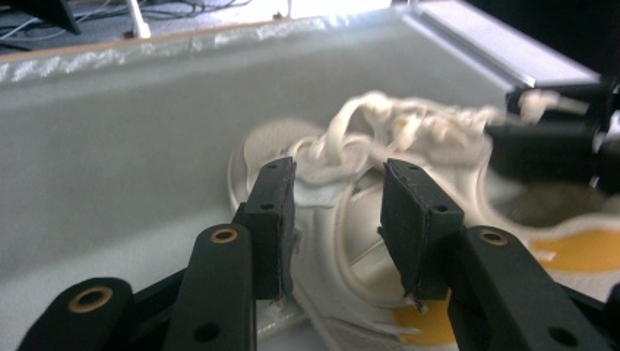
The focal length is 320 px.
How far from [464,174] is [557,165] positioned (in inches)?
1.21

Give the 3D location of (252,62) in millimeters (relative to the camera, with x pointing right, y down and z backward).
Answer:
(-52, -102, -284)

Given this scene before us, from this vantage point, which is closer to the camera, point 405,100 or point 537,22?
point 405,100

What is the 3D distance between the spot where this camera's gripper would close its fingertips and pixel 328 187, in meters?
0.013

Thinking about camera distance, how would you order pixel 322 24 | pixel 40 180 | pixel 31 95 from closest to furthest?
1. pixel 40 180
2. pixel 31 95
3. pixel 322 24

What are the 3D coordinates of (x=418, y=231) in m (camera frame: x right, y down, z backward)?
(0.026, 0.014, -0.077)

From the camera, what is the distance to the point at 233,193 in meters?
0.187

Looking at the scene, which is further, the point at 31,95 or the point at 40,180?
the point at 31,95

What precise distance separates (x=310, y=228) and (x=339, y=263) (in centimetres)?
1.9

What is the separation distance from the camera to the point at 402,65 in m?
0.304

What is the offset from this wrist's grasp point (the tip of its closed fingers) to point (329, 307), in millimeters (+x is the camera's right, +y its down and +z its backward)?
(-3, 40, 0)

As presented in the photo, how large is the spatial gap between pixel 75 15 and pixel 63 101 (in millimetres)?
1722

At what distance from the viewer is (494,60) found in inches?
12.65

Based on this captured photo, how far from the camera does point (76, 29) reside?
129.5 centimetres

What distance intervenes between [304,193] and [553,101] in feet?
0.386

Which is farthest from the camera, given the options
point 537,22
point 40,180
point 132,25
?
point 132,25

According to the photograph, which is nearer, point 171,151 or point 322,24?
point 171,151

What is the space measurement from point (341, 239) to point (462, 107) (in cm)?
21.1

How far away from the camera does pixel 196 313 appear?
0.050 m

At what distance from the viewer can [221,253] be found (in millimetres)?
64

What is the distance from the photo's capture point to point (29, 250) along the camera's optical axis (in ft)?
0.513

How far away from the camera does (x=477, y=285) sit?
0.061 meters

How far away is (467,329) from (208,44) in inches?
11.96

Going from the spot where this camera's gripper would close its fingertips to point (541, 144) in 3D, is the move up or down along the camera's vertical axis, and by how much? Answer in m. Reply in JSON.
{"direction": "up", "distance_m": 0.019}

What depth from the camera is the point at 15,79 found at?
23.9 centimetres

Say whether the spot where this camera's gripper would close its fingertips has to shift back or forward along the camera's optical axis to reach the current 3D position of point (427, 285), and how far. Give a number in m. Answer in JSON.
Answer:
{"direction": "back", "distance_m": 0.035}

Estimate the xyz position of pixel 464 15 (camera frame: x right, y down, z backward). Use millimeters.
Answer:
(199, -207, -406)
